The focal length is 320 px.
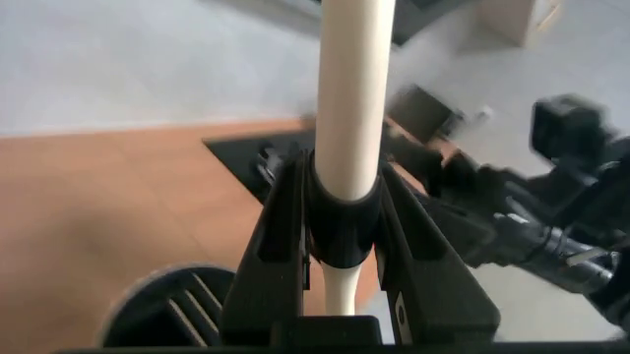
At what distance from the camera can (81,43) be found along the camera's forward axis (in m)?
0.482

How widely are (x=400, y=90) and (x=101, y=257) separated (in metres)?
1.605

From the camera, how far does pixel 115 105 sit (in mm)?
602

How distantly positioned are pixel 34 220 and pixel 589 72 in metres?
2.187

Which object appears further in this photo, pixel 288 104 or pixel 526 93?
pixel 526 93

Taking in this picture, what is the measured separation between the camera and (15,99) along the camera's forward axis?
466 millimetres

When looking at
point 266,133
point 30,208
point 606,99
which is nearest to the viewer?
point 30,208

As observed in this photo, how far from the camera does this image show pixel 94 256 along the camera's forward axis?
40.8 cm

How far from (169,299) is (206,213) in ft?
1.204

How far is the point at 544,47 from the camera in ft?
5.488

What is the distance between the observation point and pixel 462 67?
1.858 m

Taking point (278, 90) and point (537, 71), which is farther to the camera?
point (537, 71)

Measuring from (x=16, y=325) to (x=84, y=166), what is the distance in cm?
26.3

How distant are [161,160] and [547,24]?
1.990 metres

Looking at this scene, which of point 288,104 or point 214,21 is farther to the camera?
point 288,104

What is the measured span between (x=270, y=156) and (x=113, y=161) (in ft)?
1.175

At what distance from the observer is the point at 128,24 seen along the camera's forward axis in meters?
0.514

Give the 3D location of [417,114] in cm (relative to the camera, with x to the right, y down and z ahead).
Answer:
(54.0, -35.8, 170.5)

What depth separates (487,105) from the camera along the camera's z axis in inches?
72.76

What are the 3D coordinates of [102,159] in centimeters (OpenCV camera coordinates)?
(-36.4, -3.7, 53.4)

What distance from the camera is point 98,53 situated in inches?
20.17

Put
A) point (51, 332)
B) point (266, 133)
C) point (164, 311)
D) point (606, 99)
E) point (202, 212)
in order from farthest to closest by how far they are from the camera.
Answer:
point (606, 99), point (266, 133), point (202, 212), point (51, 332), point (164, 311)

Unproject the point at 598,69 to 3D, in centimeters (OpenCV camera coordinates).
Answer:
(140.2, -55.9, 156.8)
